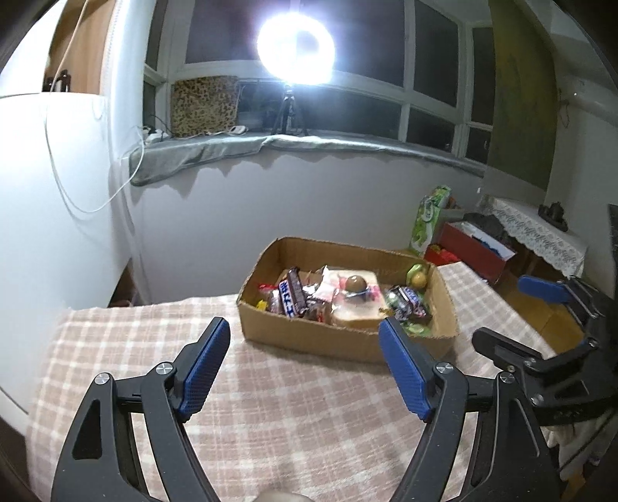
the depth at the surface at x=507, y=220? Measure in cm.

about 90.0 cm

Measure how far the surface at x=507, y=220 and the surface at x=264, y=233 are from each other. Measure in cm.

about 121.1 cm

Could you tell me how far apart the surface at x=294, y=400 and the surface at x=179, y=114 really are? Measure in cm.

about 135.1 cm

Which of these is closer to the viewer: the surface at x=168, y=147 or the surface at x=490, y=279?

the surface at x=168, y=147

